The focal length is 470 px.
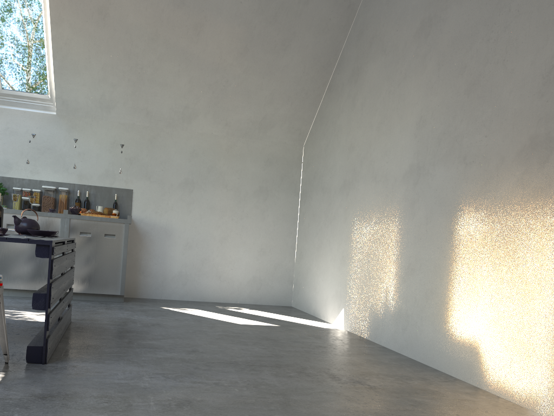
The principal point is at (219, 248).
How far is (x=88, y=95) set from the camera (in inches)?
238

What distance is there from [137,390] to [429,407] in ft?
5.62

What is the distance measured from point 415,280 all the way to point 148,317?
8.76 ft

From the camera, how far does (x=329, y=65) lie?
236 inches

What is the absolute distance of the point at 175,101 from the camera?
6.22 m

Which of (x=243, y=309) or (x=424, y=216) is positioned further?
(x=243, y=309)

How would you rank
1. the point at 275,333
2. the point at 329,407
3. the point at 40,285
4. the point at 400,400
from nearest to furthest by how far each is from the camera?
the point at 329,407
the point at 400,400
the point at 275,333
the point at 40,285

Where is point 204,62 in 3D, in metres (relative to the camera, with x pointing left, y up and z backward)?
(0.15, 2.29, -5.85)

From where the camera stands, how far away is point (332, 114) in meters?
6.02

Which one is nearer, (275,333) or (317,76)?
(275,333)

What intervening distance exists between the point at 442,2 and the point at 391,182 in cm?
157

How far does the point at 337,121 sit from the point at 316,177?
834 mm

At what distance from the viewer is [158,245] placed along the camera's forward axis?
6.55 meters

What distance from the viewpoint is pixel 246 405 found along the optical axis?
2570mm

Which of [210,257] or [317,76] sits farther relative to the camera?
[210,257]

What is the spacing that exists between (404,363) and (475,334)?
673 mm

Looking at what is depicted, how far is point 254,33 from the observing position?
5625mm

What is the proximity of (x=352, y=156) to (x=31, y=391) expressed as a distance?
14.0 feet

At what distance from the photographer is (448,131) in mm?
3812

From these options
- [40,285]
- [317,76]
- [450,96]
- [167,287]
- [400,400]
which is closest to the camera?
[400,400]

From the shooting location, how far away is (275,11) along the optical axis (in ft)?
17.9

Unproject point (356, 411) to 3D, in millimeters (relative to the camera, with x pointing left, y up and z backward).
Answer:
(-753, -900, -2609)

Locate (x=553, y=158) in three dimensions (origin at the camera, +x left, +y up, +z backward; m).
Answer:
(-2.03, 0.54, -2.86)
